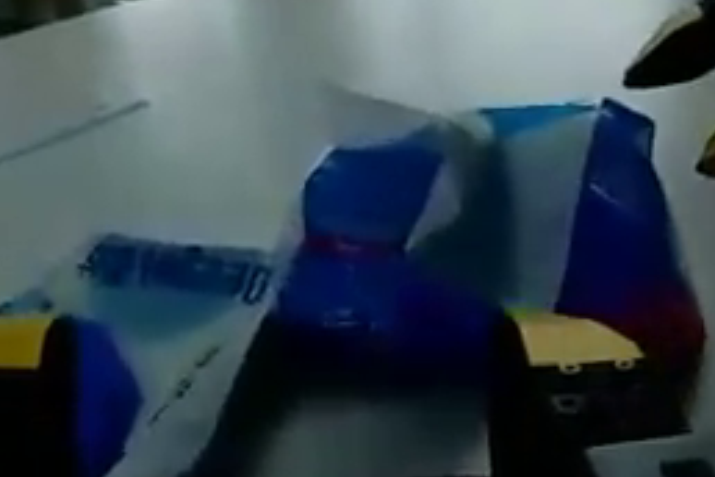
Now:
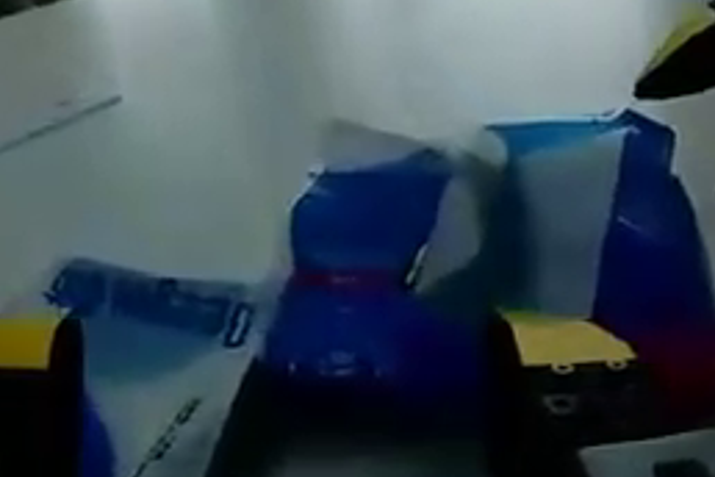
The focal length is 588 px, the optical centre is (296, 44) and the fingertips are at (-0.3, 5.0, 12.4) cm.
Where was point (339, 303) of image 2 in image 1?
[344, 264]
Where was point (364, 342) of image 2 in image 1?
[364, 299]
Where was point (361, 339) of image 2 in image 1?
[362, 297]
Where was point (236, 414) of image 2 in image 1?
[251, 359]
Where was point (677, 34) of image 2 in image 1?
[663, 29]
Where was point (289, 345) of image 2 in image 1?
[299, 301]
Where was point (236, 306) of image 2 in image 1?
[254, 269]
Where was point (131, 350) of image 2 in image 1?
[156, 313]
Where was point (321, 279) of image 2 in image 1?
[328, 245]
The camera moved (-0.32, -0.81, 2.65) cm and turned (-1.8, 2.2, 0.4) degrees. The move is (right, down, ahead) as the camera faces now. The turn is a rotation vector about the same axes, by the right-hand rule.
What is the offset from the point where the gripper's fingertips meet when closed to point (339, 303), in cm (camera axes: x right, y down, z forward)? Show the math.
In image 1: (344, 264)
Lens distortion: too large to triangulate
Depth ≈ 15.1 cm
Right of the camera ≈ 1.2 cm
Down from the camera ≈ 7.1 cm
Offset = (right, down, depth) − fingertips = (1.2, 7.1, 15.1) − (-0.3, 5.0, 12.4) = (1.5, 2.1, 2.7) cm
Between the fingers? no
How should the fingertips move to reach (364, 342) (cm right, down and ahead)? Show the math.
In image 1: (364, 299)
Lens distortion: too large to triangulate
Depth ≈ 14.2 cm
Right of the camera ≈ 1.8 cm
Down from the camera ≈ 7.9 cm
Offset = (right, down, depth) − fingertips = (1.8, 7.9, 14.2) − (-0.3, 5.0, 12.4) = (2.1, 2.9, 1.8) cm
Between the fingers? no
